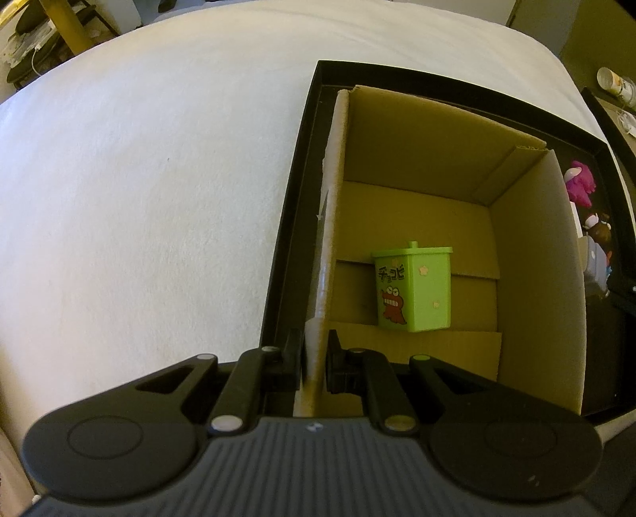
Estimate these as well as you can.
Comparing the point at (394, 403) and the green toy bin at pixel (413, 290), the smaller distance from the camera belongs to the point at (394, 403).
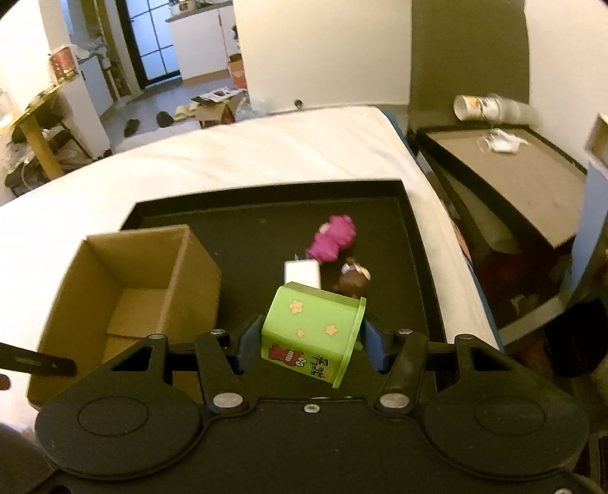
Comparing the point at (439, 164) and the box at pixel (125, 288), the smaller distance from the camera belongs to the box at pixel (125, 288).
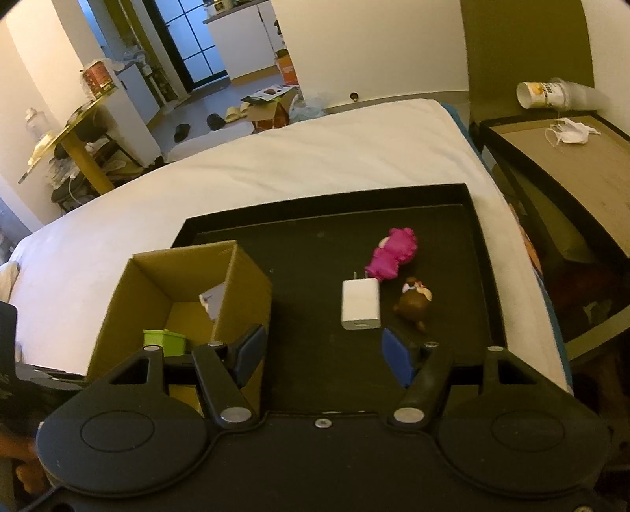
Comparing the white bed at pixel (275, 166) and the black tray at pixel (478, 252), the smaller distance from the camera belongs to the black tray.
